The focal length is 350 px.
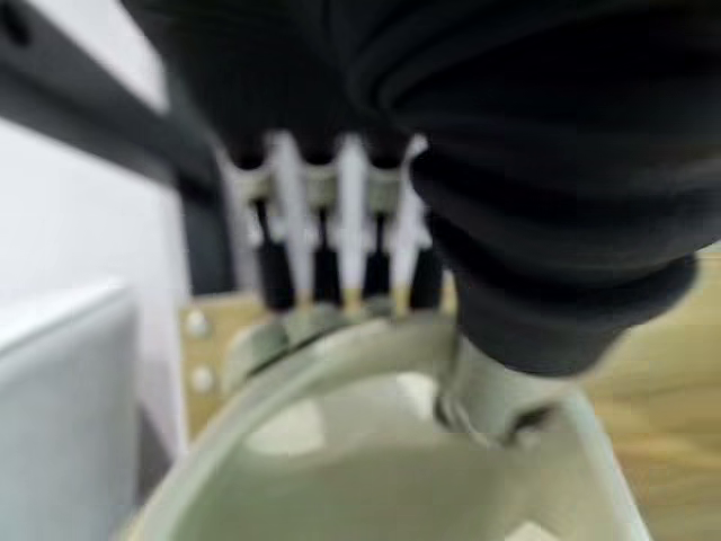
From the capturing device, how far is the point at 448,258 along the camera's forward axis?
0.076m

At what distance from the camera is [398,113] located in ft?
0.210

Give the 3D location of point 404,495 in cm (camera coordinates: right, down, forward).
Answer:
(1.4, 8.0, 13.9)

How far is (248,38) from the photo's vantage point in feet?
0.236

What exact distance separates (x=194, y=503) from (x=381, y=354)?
7.0 centimetres

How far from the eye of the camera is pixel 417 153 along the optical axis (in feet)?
0.251

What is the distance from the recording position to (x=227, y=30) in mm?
71

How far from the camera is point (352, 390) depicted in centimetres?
14.3

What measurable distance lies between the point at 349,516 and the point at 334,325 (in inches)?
3.17

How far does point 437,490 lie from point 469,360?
72 millimetres

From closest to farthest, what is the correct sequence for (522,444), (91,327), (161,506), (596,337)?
(596,337)
(161,506)
(522,444)
(91,327)

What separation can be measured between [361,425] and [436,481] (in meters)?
0.036

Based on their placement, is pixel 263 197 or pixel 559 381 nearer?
pixel 559 381

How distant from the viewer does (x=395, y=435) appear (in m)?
0.144

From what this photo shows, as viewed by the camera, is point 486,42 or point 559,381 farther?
point 559,381

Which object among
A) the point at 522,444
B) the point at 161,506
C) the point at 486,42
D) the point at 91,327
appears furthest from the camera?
the point at 91,327

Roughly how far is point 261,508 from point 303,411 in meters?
0.035

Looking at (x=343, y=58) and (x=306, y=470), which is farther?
(x=306, y=470)

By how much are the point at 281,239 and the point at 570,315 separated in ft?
0.339

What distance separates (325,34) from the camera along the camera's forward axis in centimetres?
6.7

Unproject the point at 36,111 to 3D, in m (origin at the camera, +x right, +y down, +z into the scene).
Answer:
(-0.104, -0.056, 0.109)

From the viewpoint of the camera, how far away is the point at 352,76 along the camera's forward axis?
2.56 inches

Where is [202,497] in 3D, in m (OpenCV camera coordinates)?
(-0.052, 0.065, 0.112)
